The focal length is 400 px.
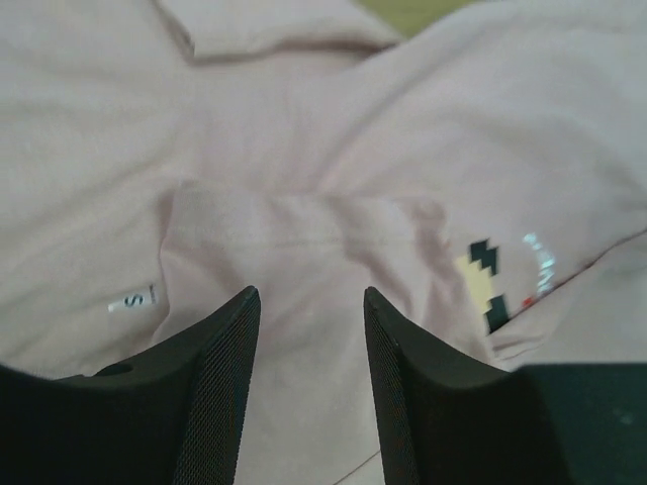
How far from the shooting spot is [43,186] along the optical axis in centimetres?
16.5

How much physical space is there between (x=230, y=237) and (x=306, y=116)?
8.0 centimetres

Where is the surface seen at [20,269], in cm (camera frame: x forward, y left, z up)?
(16.0, 12.5, -0.9)

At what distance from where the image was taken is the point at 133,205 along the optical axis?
179mm

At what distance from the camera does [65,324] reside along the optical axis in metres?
0.164

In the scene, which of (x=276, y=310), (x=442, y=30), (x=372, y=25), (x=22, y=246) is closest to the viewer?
(x=22, y=246)

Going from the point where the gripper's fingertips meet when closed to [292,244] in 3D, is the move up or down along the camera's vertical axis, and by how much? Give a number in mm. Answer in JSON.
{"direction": "up", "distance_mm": 20}

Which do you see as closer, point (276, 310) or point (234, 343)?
point (234, 343)

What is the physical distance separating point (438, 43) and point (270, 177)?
15.4cm

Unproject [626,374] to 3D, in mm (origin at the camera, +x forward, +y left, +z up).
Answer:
(32, -25, -11)

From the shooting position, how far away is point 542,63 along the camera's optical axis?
1.009 feet

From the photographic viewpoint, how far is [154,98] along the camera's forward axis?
0.613ft

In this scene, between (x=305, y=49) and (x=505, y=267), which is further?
(x=505, y=267)

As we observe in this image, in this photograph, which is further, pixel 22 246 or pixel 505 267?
pixel 505 267

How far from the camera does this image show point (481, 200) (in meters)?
0.265

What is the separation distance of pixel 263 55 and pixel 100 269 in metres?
0.136

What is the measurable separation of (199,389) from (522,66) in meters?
0.324

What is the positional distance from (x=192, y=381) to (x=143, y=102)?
0.512ft

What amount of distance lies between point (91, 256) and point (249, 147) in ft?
0.295

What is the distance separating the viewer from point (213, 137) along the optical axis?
19.7 centimetres

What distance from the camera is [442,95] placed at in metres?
0.260

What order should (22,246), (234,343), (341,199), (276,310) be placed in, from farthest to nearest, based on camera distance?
(341,199), (276,310), (22,246), (234,343)

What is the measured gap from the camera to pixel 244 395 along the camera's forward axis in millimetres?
121

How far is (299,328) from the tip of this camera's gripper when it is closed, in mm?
62

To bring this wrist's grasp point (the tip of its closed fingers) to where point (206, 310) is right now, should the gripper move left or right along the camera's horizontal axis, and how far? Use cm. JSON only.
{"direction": "left", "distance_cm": 5.1}

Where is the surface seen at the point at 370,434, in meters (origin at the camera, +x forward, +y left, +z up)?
(0.217, -0.024, -0.104)

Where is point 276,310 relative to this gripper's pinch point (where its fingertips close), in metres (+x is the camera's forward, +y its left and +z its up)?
(0.053, 0.019, -0.014)
